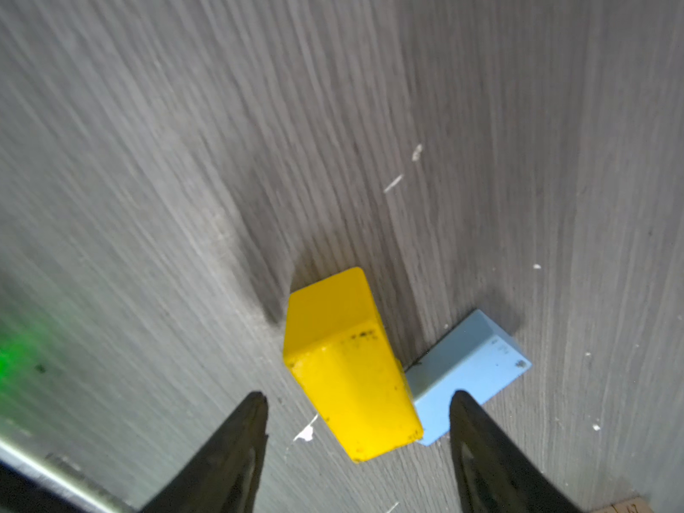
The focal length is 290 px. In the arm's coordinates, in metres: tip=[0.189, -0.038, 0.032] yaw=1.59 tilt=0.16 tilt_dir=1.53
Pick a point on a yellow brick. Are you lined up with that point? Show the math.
Yellow brick: at (343, 364)
Where the gripper would land: (350, 411)
Gap right in the image ≈ -0.003 m
Gap up in the image ≈ 0.020 m
Image right, in the arm's axes = (cos(yaw), sin(yaw)) = (cos(1.59), sin(1.59)) = (-0.019, 1.000)
Image up, in the arm's axes = (-sin(yaw), cos(yaw)) = (-1.000, -0.019)
Move = gap right × image right + gap up × image up = -0.003 × (-0.019, 1.000) + 0.020 × (-1.000, -0.019) = (-0.020, -0.003) m
Goal = tip + move = (0.189, -0.038) + (-0.020, -0.003) = (0.169, -0.041) m
Distance to move = √((-0.020)² + (-0.003)²) = 0.02022 m
Lined up (within 0.02 m)? 0.02022 ≥ 0.02, so no
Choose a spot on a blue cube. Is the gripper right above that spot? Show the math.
Blue cube: at (477, 360)
Where the gripper would land: (350, 411)
Gap right in the image ≈ 0.052 m
Gap up in the image ≈ -0.001 m
Image right, in the arm's axes = (cos(yaw), sin(yaw)) = (cos(1.59), sin(1.59)) = (-0.019, 1.000)
Image up, in the arm's axes = (-sin(yaw), cos(yaw)) = (-1.000, -0.019)
Move = gap right × image right + gap up × image up = 0.052 × (-0.019, 1.000) + (-0.001) × (-1.000, -0.019) = (0.000, 0.052) m
Goal = tip + move = (0.189, -0.038) + (0.000, 0.052) = (0.189, 0.014) m
Distance to move = √(0.000² + 0.052²) = 0.052 m
Lined up (within 0.02 m)? 0.052 ≥ 0.02, so no
